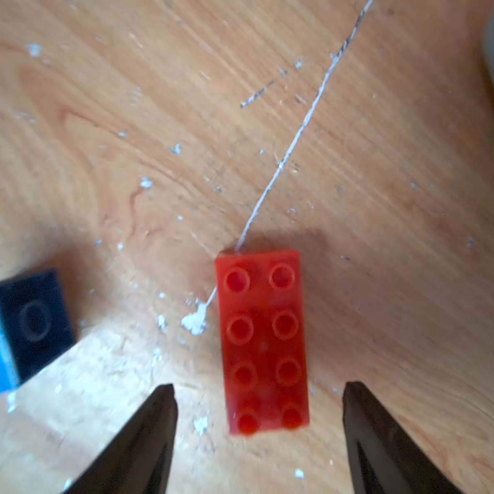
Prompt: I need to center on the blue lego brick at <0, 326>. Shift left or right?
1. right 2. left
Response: 2

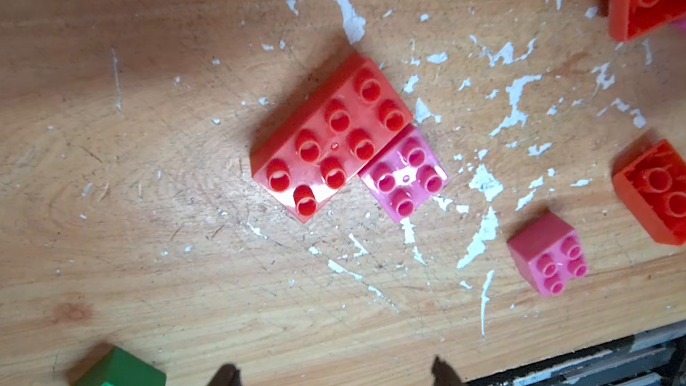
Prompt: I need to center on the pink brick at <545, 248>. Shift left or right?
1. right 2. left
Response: 1

